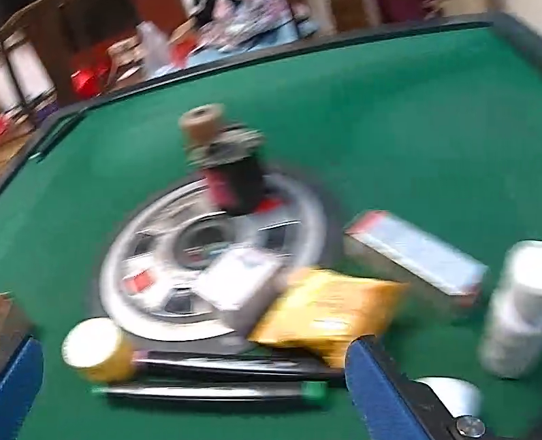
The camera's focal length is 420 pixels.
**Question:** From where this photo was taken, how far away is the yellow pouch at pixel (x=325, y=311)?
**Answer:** 23.2 centimeters

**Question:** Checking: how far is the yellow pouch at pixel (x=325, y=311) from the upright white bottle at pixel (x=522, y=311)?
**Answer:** 11.0 centimeters

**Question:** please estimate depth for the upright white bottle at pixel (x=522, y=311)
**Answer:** 16.6 centimeters

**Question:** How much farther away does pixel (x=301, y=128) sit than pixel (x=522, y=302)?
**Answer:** 29.3 centimeters

